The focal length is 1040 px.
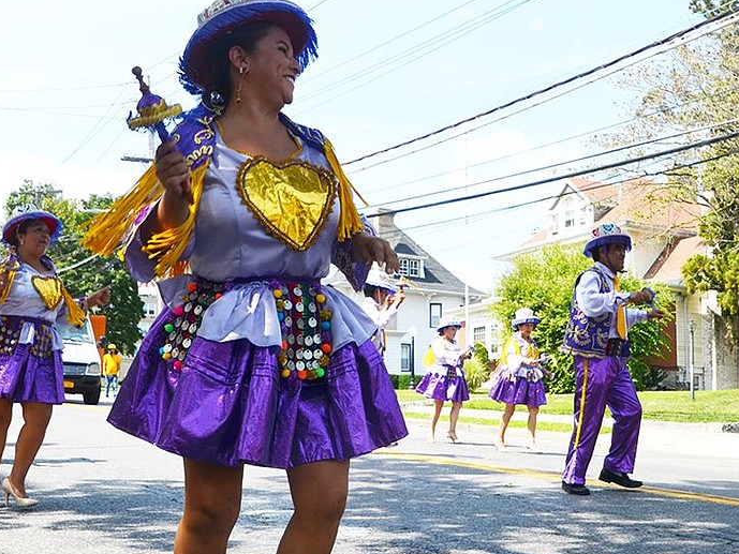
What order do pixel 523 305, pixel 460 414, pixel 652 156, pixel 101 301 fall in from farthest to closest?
pixel 523 305 > pixel 460 414 > pixel 652 156 > pixel 101 301

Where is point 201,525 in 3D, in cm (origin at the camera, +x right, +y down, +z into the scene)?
(-49, 72, 301)

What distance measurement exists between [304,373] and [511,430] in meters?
16.8

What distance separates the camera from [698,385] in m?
46.3

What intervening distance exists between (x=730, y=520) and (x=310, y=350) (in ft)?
13.9

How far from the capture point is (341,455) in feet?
9.77

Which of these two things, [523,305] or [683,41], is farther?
[523,305]

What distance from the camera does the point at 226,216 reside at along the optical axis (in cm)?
314

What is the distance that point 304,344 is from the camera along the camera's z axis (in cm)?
308

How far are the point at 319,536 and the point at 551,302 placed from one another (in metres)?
38.0

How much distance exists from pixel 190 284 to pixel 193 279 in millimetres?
33

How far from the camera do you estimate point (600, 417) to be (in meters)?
7.76

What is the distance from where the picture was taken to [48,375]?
7260mm

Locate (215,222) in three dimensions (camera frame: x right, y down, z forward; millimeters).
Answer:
(-462, -163, 3142)

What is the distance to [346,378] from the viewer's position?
3080mm

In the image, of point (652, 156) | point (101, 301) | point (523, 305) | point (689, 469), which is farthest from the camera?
point (523, 305)

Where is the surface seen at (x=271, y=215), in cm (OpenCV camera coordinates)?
(-29, -18, 317)

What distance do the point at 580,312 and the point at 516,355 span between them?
296 inches

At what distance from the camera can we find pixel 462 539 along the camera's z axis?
5.73m

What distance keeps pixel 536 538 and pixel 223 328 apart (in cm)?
332

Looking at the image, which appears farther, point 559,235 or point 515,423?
point 559,235

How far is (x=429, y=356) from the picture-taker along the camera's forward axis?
668 inches

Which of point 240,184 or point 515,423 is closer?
point 240,184
